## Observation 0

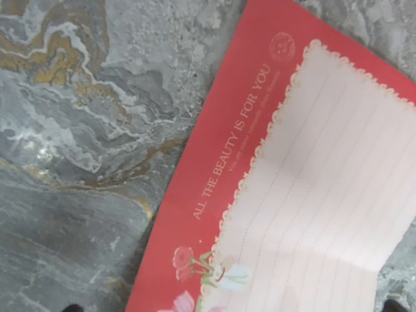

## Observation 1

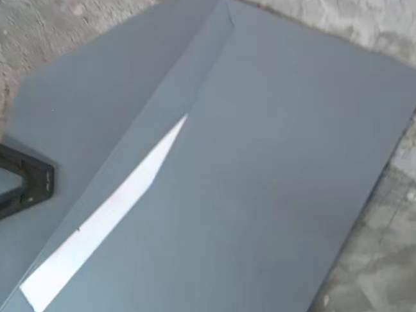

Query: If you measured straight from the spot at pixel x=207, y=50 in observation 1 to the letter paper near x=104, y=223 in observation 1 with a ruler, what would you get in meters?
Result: Straight line: 0.116 m.
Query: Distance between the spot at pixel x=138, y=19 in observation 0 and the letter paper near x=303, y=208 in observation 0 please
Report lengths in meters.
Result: Best guess: 0.099 m.
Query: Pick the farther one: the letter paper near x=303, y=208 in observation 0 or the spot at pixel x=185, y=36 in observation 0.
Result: The more distant is the letter paper near x=303, y=208 in observation 0.
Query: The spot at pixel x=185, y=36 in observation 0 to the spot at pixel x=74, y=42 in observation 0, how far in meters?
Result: About 0.036 m, straight-line.
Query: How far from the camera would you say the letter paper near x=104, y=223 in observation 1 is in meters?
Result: It's about 0.241 m away.
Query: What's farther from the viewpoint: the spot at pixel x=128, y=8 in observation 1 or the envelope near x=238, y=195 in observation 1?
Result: The spot at pixel x=128, y=8 in observation 1, I'd say.
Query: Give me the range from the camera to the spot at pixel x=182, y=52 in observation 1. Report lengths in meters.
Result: The spot at pixel x=182, y=52 in observation 1 sits about 0.273 m away.
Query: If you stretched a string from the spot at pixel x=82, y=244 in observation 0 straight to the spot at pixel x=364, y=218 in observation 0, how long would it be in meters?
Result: Roughly 0.127 m in a straight line.
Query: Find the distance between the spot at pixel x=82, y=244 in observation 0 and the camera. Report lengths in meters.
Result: That's 0.119 m.
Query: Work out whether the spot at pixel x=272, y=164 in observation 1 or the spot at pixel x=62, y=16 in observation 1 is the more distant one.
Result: The more distant is the spot at pixel x=62, y=16 in observation 1.
